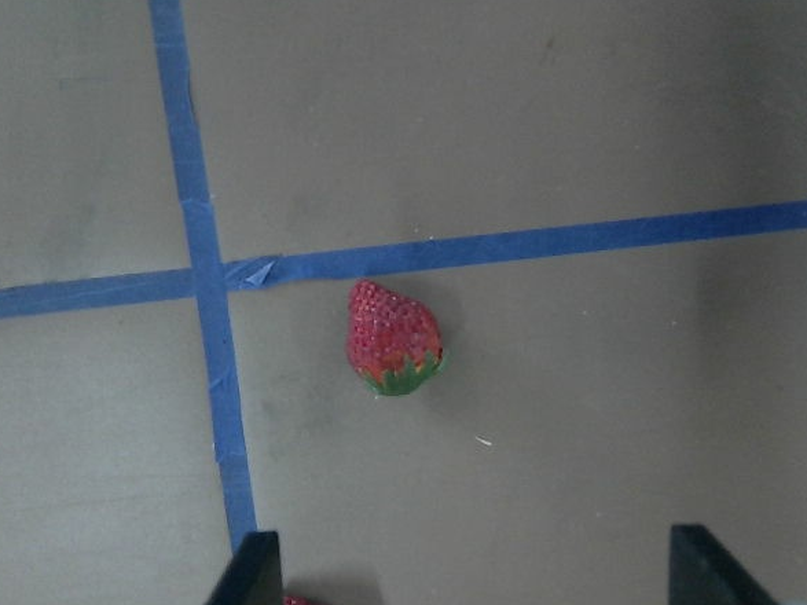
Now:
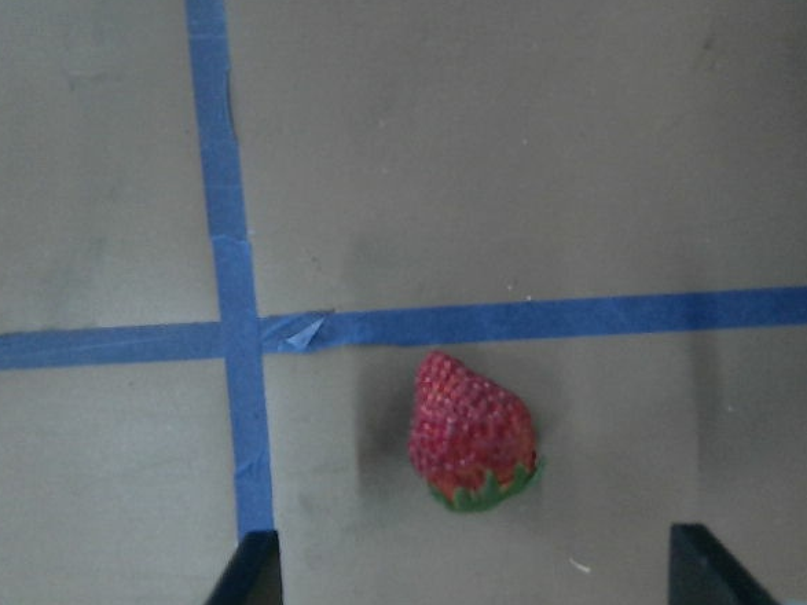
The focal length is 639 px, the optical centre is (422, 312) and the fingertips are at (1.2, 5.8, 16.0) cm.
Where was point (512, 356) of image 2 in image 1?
[420, 282]
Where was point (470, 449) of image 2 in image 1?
[392, 340]
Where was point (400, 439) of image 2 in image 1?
[339, 350]
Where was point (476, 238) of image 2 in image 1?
[388, 194]
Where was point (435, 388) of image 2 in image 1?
[363, 302]
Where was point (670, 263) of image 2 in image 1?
[533, 206]
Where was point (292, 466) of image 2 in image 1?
[255, 379]
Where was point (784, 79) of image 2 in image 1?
[605, 68]
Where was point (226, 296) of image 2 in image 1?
[195, 247]
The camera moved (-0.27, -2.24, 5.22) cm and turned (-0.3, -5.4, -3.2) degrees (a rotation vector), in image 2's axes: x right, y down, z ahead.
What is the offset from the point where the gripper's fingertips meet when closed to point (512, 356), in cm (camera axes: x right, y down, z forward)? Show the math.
Same point in image 1: (420, 282)
Lens distortion: small
With the camera's turn undone = (420, 282) rotated by (0.3, 5.4, 3.2) degrees = (482, 280)
Shift in y = 280 - 356 = -76 px
Pixels from centre = 280 - 312 = -32 px
Depth = (focal length * move down - pixels from centre * move ahead) / shift = (639 * (-2.24) - (-32) * 5.22) / (-76) = (-1431.36 - (-167.04)) / (-76) = -1264.32 / (-76) = 16.6 cm
Right of the camera = (x - centre x) * depth / focal length = (512 - 422) * 16.6 / 639 = 2.3 cm
Down from the camera = (y - centre y) * depth / focal length = (356 - 312) * 16.6 / 639 = 1.1 cm
From the fingertips = (right, down, depth) - fingertips = (2.3, 1.1, 16.6) - (1.2, 5.8, 16.0) = (1.1, -4.7, 0.6) cm
Would the fingertips close on that exact spot? no
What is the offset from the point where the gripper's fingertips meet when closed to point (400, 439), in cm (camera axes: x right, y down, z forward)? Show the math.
Same point in image 1: (339, 350)
Lens distortion: small
With the camera's turn undone = (339, 350) rotated by (0.3, 5.4, 3.2) degrees = (398, 343)
Shift in y = 343 - 439 = -96 px
Pixels from centre = 343 - 312 = 31 px
Depth = (focal length * move down - pixels from centre * move ahead) / shift = (639 * (-2.24) - 31 * 5.22) / (-96) = (-1431.36 - 161.82) / (-96) = -1593.18 / (-96) = 16.6 cm
Right of the camera = (x - centre x) * depth / focal length = (400 - 422) * 16.6 / 639 = -0.6 cm
Down from the camera = (y - centre y) * depth / focal length = (439 - 312) * 16.6 / 639 = 3.3 cm
From the fingertips = (right, down, depth) - fingertips = (-0.6, 3.3, 16.6) - (1.2, 5.8, 16.0) = (-1.8, -2.5, 0.6) cm
Would the fingertips close on that exact spot? no
